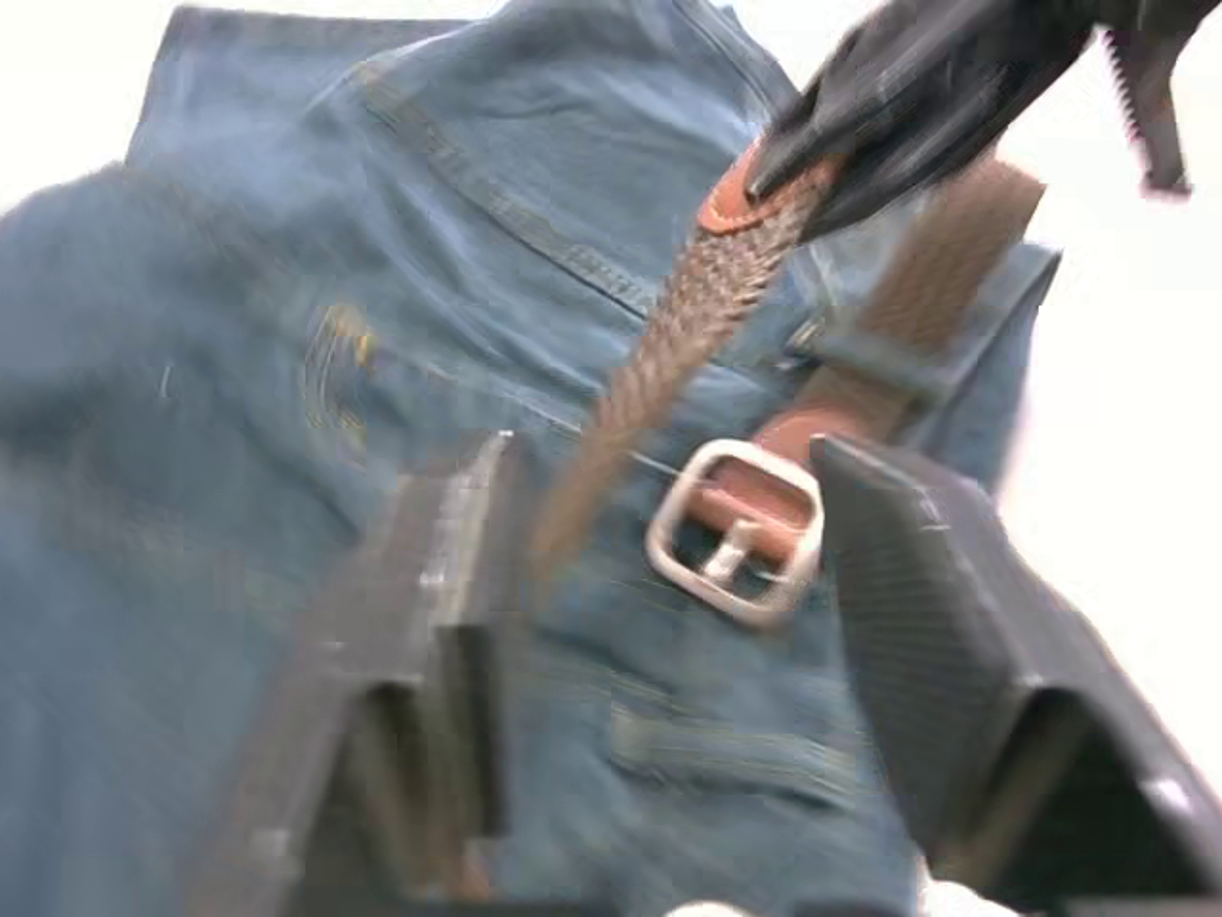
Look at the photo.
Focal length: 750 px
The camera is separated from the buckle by 19.2 cm.
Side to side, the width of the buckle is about 4.6 cm.
